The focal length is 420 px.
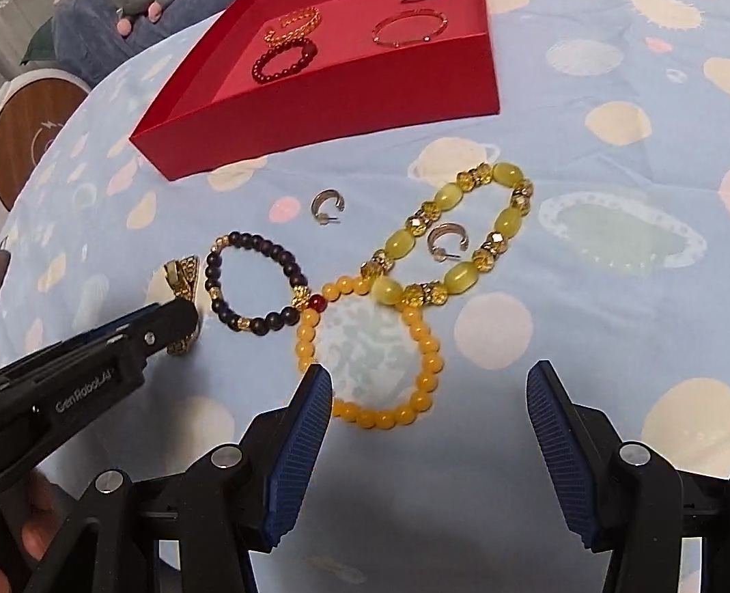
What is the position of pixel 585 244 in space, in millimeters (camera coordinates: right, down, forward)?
(87, -20, 152)

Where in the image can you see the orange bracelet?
[369, 348]

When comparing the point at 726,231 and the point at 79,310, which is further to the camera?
the point at 79,310

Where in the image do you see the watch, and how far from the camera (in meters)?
(180,278), 0.223 meters

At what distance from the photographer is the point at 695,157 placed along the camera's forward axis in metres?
0.146

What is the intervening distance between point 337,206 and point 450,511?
0.485 ft

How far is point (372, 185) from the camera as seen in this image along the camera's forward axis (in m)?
0.207

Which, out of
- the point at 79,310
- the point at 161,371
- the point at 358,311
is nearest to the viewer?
the point at 358,311

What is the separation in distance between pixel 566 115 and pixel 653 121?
47 mm

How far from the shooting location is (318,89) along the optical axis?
7.87 inches

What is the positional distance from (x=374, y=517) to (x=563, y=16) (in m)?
0.320

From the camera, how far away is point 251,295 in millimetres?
204

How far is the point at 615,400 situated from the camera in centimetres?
12.3

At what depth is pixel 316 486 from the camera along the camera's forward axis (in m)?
0.150

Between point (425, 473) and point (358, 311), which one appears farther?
point (358, 311)

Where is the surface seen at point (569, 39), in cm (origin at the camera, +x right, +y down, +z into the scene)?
(12.6, -16.5, 21.2)

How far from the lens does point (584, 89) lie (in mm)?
188

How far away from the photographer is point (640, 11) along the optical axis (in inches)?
7.93

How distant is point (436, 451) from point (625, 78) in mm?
217
